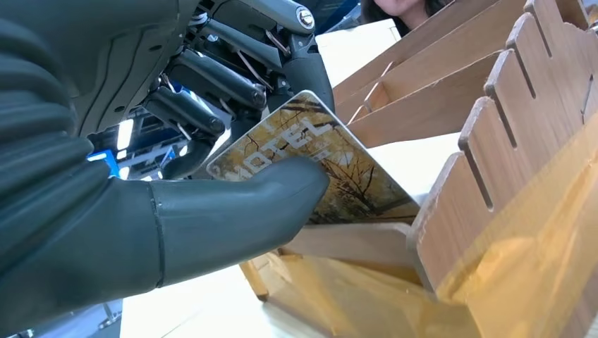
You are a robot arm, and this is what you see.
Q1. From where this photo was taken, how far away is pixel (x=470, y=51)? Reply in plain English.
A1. 0.167 metres.

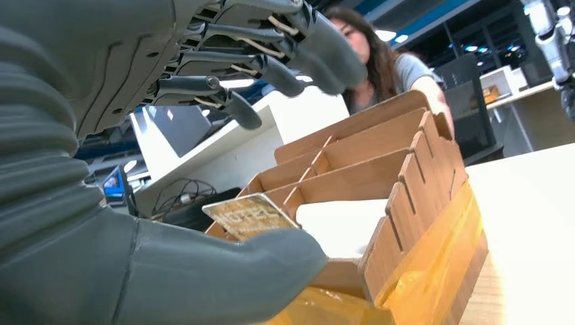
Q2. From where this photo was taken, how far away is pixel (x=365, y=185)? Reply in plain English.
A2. 0.190 metres.

